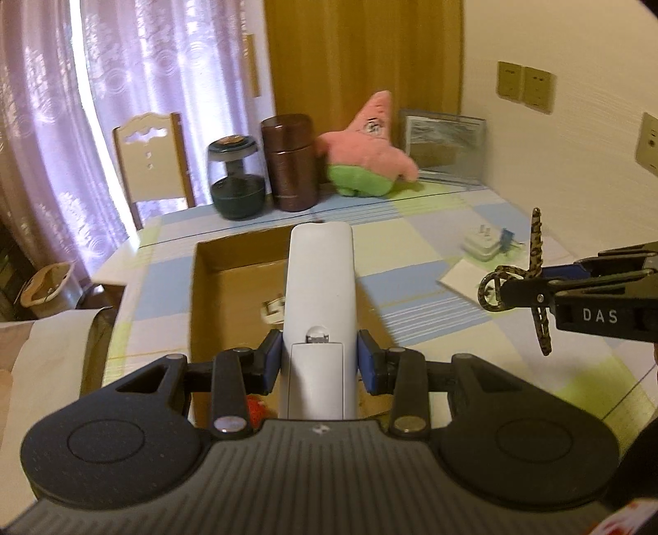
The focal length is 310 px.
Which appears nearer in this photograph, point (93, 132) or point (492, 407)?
point (492, 407)

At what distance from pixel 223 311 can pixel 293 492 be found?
0.41 meters

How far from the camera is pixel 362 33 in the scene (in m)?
0.53

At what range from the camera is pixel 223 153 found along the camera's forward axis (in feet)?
1.78

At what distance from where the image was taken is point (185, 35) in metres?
1.01

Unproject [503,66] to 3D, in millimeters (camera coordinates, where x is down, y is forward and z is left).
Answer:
(-438, 496, -411)

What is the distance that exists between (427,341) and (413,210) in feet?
1.08

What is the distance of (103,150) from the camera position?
115.7 centimetres

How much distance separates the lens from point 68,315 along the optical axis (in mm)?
766

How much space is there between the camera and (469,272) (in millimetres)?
458

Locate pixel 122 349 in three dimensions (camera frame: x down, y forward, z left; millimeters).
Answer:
(128, 368, 288)

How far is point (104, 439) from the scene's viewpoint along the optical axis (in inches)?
1.77

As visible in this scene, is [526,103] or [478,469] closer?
[478,469]

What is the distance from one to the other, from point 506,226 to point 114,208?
5.488 feet

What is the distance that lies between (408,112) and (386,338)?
57.5 cm

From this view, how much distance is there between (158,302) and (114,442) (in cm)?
45.1

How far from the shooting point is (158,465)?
0.140 feet

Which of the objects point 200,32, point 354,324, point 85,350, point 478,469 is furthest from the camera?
point 200,32

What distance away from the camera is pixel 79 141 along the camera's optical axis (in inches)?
42.53

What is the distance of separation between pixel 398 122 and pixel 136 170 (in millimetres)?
1085

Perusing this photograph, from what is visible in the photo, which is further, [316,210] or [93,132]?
[93,132]

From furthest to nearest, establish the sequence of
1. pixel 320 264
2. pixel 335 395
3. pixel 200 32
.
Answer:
pixel 200 32, pixel 320 264, pixel 335 395

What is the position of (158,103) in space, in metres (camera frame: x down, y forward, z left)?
(-0.729, 1.137, 0.745)
